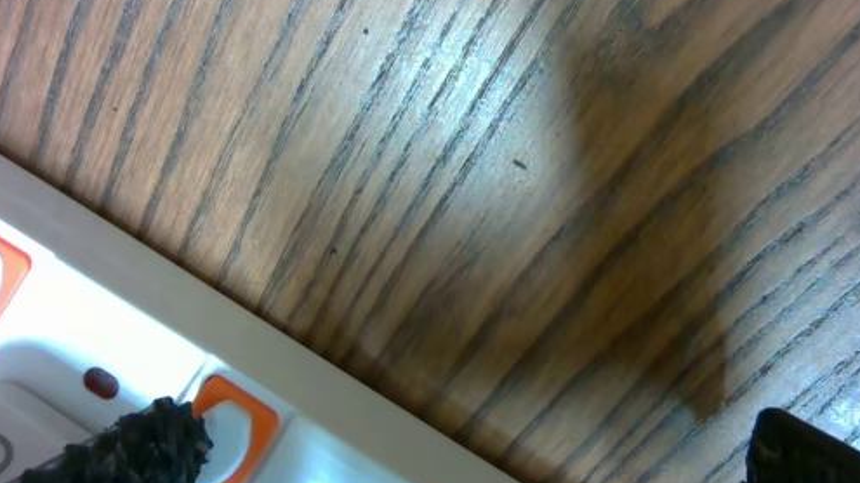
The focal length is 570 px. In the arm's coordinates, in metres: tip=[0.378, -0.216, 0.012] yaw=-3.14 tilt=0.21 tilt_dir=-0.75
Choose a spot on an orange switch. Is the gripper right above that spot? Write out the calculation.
Orange switch: pixel (218, 393)
Going straight down, the gripper lands at: (492, 375)
Error right in the image ~ -0.048 m
Error up in the image ~ 0.002 m
Image right, in the arm's axes = (cos(yaw), sin(yaw)) = (cos(-3.14), sin(-3.14)) = (-1.000, -0.002)
Image up, in the arm's axes = (-sin(yaw), cos(yaw)) = (0.002, -1.000)
Move = error right * image right + error up * image up = -0.048 * (-1.000, -0.002) + 0.002 * (0.002, -1.000) = (0.048, -0.002) m
New position = tip + move = (0.378, -0.216) + (0.048, -0.002) = (0.426, -0.218) m
Distance to move = sqrt(0.048**2 + (-0.002)**2) = 0.048 m
Lined up (within 0.02 m)? 0.048 >= 0.02, so no
